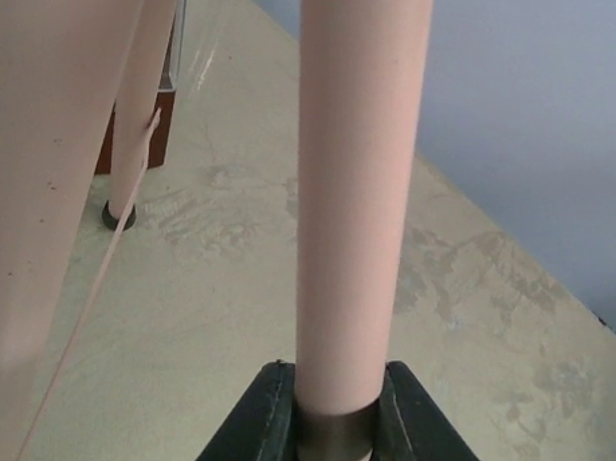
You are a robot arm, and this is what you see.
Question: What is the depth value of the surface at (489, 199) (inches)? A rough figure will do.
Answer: Maybe 25 in.

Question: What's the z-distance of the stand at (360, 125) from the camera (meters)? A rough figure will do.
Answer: It's roughly 0.06 m from the lens.

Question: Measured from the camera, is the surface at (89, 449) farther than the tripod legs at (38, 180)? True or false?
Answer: true

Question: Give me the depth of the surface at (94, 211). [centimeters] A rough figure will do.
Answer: Looks like 33 cm.

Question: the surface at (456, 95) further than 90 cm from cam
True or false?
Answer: false

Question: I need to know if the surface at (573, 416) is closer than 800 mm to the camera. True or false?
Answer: true

